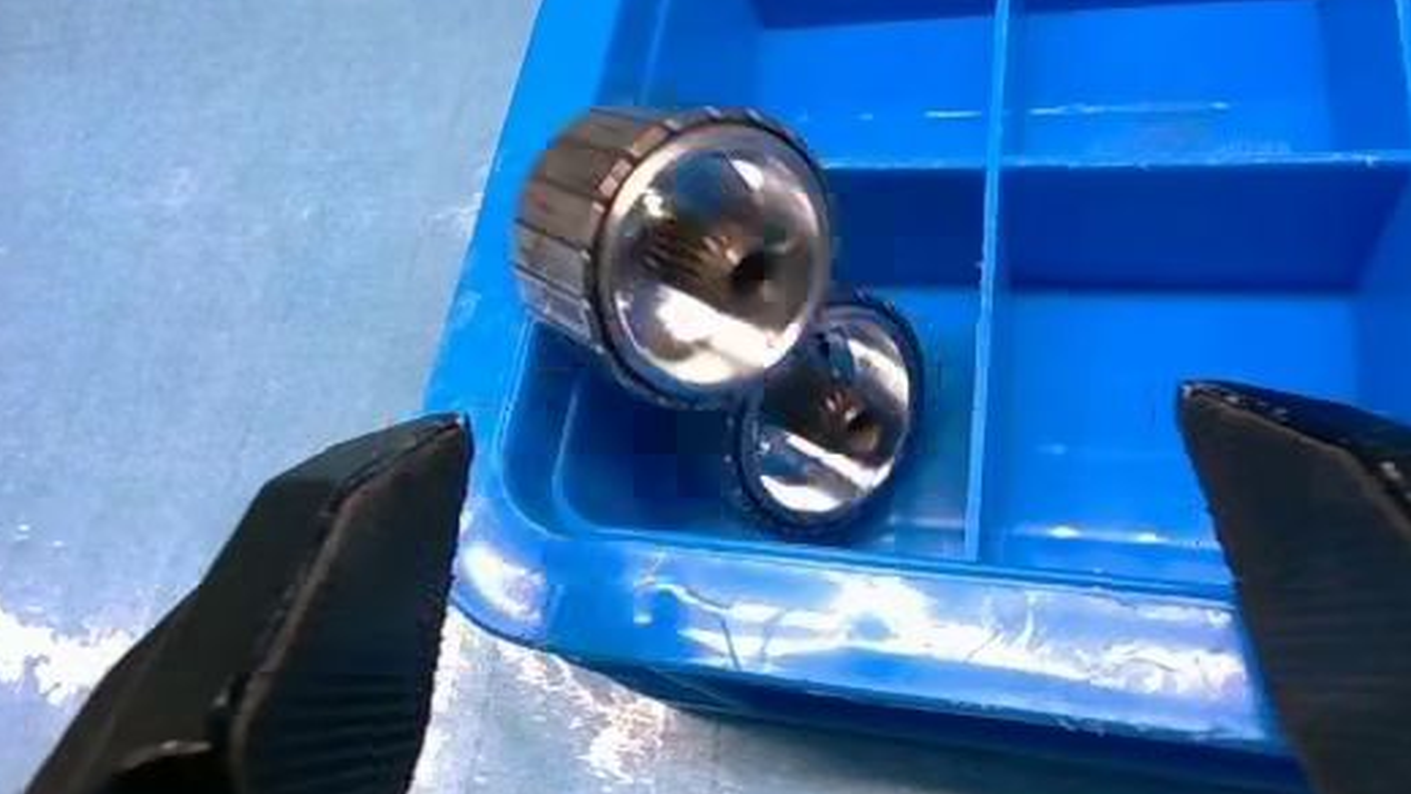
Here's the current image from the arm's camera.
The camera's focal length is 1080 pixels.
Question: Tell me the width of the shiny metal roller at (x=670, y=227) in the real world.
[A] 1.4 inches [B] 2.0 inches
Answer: A

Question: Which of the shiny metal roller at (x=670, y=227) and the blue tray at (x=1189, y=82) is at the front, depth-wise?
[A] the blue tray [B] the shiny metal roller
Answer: B

